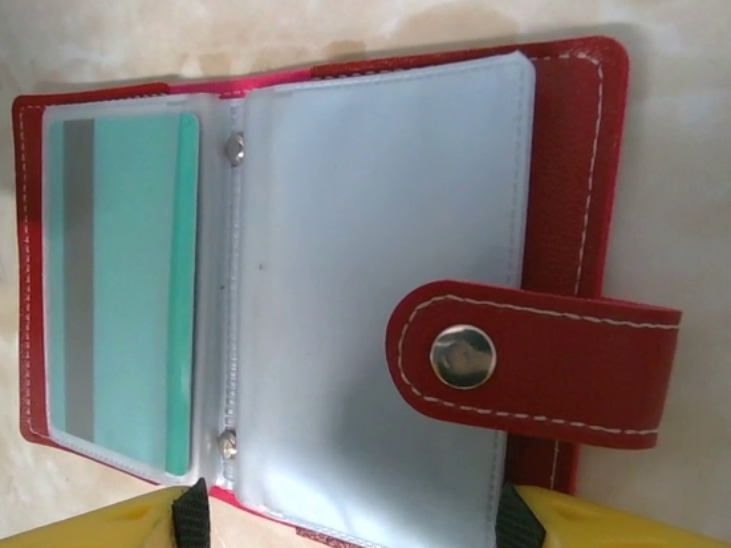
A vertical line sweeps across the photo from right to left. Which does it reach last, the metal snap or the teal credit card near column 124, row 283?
the teal credit card
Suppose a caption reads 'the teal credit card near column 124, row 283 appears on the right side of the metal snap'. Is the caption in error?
yes
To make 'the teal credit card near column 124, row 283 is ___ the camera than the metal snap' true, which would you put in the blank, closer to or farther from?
farther from
